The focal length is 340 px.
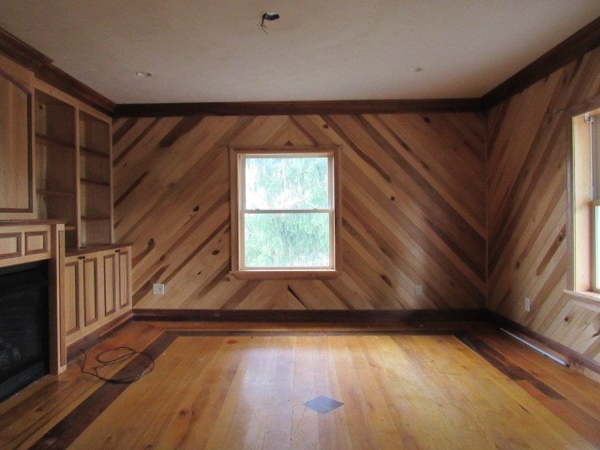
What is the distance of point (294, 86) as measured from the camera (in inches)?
135

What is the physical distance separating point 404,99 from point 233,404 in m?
3.39

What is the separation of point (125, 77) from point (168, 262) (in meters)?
1.98

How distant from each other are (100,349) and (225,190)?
6.54ft

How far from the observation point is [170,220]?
400 centimetres

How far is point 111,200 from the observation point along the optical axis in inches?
156

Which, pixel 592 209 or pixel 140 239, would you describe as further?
pixel 140 239

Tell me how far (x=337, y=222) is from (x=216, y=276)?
154 cm

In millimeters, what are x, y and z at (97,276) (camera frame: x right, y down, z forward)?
(-1967, 495, 3330)

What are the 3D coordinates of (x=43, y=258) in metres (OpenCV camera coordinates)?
(-1.92, 0.25, 2.57)

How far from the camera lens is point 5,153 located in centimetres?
242

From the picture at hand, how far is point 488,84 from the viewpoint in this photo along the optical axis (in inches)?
135

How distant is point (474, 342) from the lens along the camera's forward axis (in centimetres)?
327

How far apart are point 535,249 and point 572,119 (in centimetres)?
114

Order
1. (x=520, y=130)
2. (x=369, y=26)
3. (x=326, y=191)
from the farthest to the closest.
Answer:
(x=326, y=191), (x=520, y=130), (x=369, y=26)

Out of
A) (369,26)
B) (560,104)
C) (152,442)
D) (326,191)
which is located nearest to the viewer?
(152,442)

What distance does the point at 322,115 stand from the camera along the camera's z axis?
392 cm

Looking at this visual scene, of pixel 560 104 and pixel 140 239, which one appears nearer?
pixel 560 104

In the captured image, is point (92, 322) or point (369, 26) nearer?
point (369, 26)

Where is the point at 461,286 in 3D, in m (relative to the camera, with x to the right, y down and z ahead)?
(1.85, 0.70, 3.93)

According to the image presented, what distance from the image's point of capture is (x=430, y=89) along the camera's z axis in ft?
11.6

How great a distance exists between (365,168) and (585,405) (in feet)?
8.92

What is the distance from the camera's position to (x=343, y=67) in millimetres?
2994
